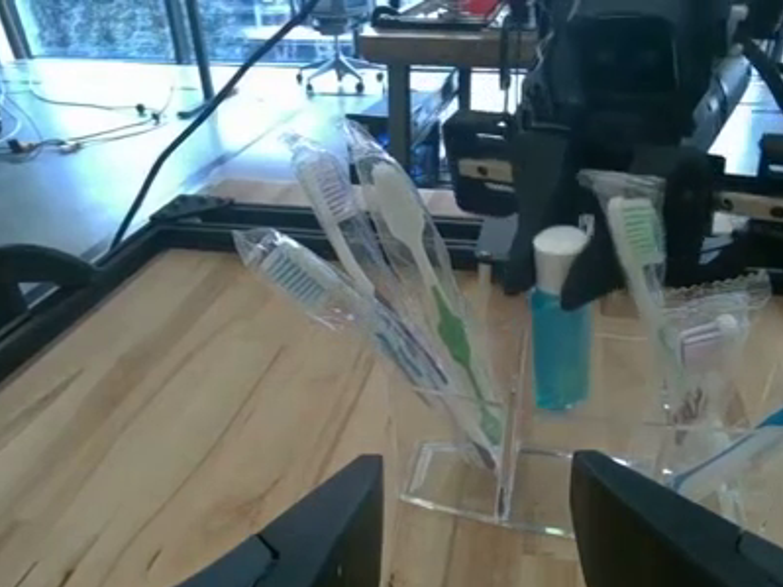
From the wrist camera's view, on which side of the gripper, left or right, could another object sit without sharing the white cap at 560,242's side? left
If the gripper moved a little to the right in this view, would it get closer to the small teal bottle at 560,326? yes
